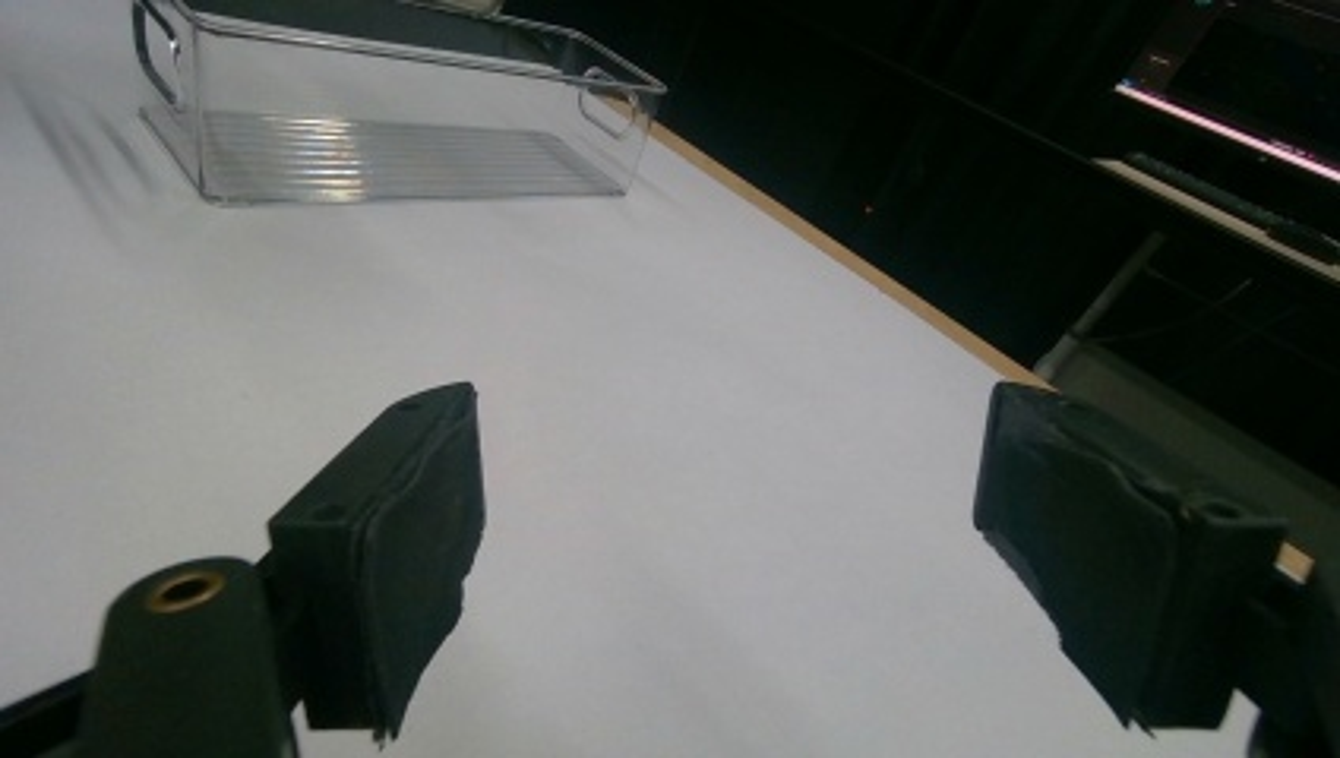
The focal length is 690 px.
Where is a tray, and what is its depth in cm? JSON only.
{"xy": [323, 102], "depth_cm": 30.4}
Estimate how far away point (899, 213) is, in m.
1.601
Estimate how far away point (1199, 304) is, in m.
1.484
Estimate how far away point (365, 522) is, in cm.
6.3
